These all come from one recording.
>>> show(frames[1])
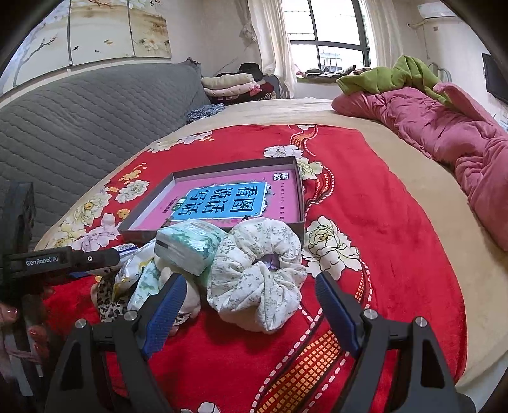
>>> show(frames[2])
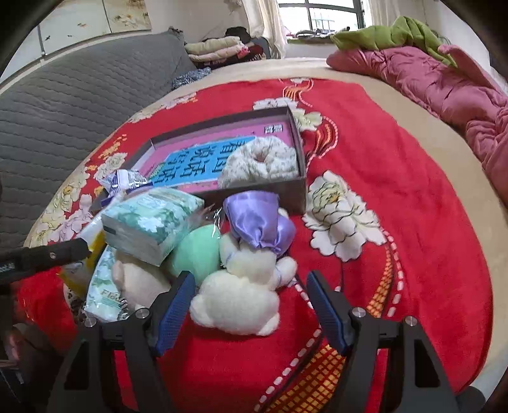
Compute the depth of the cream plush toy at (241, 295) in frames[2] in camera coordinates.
112 millimetres

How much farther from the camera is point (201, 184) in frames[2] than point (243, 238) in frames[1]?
65 millimetres

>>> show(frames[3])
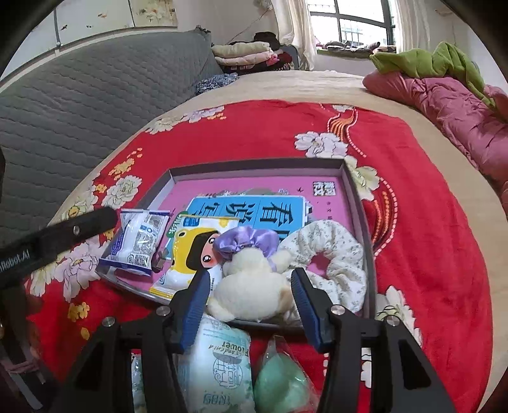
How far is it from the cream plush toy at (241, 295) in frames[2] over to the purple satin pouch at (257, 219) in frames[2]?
50 millimetres

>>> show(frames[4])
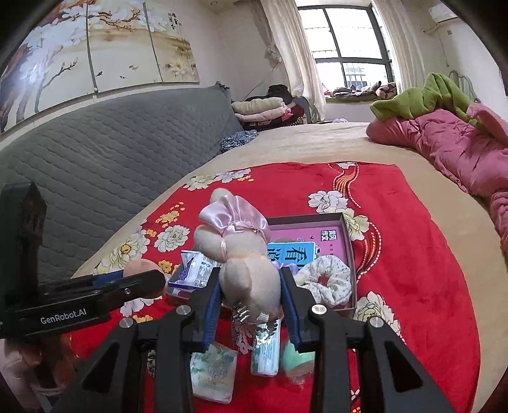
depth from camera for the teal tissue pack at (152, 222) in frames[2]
108 millimetres

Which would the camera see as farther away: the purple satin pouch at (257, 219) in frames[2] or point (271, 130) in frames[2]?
Point (271, 130) in frames[2]

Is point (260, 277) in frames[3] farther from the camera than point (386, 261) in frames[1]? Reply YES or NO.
NO

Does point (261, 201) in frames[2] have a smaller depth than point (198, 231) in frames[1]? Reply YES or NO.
YES

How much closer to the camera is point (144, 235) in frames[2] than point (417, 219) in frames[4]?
210 millimetres

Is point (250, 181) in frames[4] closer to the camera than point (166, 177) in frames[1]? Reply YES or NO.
NO

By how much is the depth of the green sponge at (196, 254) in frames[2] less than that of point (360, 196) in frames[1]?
172 millimetres

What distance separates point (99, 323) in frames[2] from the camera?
61 millimetres

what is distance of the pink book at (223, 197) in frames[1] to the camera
360 millimetres

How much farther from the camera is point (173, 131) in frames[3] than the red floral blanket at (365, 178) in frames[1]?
167 millimetres

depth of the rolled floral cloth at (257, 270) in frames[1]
142 millimetres

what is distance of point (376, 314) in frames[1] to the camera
68 millimetres

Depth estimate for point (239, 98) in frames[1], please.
1642 millimetres

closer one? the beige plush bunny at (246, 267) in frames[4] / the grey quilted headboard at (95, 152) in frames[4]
The beige plush bunny

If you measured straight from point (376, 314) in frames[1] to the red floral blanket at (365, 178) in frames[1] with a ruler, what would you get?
346 millimetres

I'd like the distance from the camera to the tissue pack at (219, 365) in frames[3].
96 millimetres

